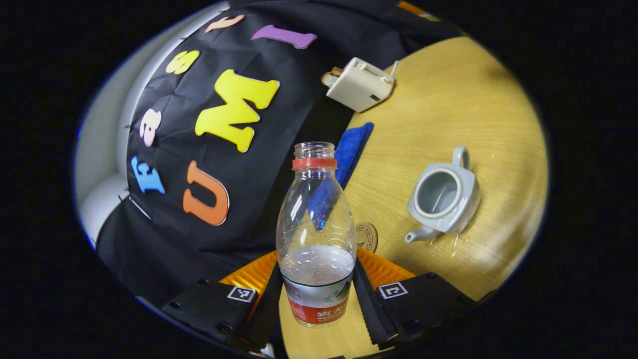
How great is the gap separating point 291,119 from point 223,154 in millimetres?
308

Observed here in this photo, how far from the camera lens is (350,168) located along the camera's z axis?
0.401m

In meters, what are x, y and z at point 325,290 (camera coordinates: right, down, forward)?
(0.005, 0.078, 0.080)

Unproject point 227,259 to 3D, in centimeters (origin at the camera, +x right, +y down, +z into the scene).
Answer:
(-49.7, 47.6, 67.8)

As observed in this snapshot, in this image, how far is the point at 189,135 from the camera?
1.623 ft

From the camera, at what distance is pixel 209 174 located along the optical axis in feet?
1.836

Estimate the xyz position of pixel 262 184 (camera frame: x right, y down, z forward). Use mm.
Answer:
(-211, 5, 580)

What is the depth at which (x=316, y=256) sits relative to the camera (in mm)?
84

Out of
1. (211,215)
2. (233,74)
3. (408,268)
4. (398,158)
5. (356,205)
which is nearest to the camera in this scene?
(408,268)

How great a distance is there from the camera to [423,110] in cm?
22.2

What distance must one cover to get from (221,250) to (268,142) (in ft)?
2.216

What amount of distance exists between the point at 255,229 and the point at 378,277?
0.663m

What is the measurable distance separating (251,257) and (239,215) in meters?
0.310

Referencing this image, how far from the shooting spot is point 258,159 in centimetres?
55.1

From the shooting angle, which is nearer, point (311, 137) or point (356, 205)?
point (356, 205)

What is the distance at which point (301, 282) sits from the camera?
0.265ft

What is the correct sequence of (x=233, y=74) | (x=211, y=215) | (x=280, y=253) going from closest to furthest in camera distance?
1. (x=280, y=253)
2. (x=233, y=74)
3. (x=211, y=215)

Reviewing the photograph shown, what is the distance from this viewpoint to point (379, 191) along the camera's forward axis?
0.273m

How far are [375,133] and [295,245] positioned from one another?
14.78 inches

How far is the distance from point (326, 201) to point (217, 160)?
0.621 meters

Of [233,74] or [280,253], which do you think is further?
[233,74]

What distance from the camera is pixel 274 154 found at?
1.805 ft

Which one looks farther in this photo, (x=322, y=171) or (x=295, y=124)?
(x=295, y=124)
